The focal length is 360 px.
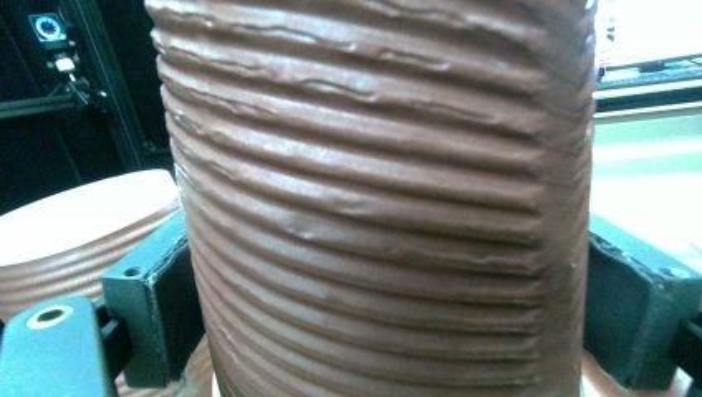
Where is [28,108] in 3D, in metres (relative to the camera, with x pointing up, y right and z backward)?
(0.258, -0.920, -1.025)

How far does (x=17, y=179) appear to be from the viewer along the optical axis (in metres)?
1.004

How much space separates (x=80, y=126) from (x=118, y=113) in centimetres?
11.9

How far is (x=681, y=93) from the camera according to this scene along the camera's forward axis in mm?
969

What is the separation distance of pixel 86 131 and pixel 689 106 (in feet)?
6.567

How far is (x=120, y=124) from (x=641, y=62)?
6.738ft

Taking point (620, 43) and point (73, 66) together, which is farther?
point (620, 43)

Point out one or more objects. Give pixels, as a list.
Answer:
- cup (381,205)

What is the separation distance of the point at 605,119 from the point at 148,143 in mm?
1669

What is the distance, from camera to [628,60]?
4.965 feet

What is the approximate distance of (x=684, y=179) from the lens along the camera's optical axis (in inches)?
50.89

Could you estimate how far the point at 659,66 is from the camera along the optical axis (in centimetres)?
145.9

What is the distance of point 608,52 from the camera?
1.530 m

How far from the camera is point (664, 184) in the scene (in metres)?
1.314

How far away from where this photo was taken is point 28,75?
1054mm

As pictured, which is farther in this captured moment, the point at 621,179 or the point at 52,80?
the point at 621,179

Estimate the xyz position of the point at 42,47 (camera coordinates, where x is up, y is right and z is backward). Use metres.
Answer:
(0.450, -0.915, -1.064)

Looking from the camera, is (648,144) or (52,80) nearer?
(52,80)
